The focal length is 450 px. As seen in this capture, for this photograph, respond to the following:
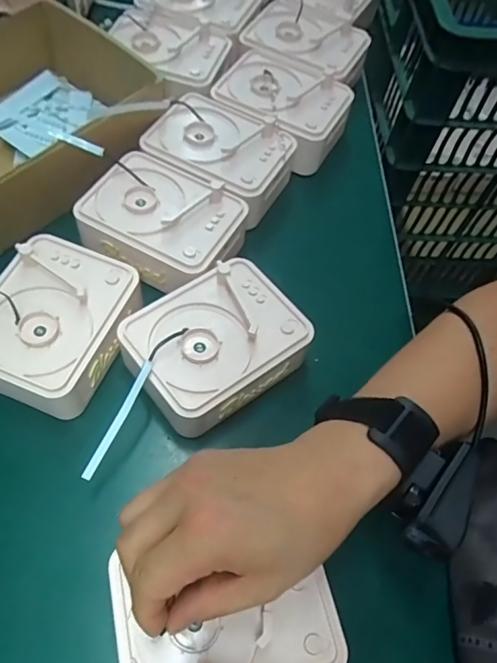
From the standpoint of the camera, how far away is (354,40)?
56.7cm

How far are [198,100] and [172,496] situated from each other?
0.399 m

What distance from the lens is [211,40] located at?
537mm

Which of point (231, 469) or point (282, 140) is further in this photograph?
point (282, 140)

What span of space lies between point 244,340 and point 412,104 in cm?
44.2

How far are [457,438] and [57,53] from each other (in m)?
0.536

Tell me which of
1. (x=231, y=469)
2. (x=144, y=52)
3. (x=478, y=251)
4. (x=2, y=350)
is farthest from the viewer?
(x=478, y=251)

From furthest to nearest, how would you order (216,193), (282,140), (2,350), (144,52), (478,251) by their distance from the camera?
(478,251), (144,52), (282,140), (216,193), (2,350)

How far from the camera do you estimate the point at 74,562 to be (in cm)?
28.7

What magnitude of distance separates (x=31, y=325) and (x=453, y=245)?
2.250 feet

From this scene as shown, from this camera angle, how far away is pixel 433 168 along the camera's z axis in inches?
26.02

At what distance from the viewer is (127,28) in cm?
52.9

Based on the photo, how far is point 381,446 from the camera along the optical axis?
0.788 feet

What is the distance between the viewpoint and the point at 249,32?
55.7 cm

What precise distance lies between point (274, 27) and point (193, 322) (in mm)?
394

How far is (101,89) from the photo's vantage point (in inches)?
20.21

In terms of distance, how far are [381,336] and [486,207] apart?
1.399ft

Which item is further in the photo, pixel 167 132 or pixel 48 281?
pixel 167 132

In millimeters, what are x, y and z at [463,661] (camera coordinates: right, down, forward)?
(136, 208, 263)

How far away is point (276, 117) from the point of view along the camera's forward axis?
1.549ft

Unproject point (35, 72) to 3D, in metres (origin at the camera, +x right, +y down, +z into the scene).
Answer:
(-0.230, -0.270, 0.526)

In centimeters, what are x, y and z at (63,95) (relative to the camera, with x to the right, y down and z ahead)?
(-19.6, -23.9, 51.1)

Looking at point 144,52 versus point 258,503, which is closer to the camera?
point 258,503
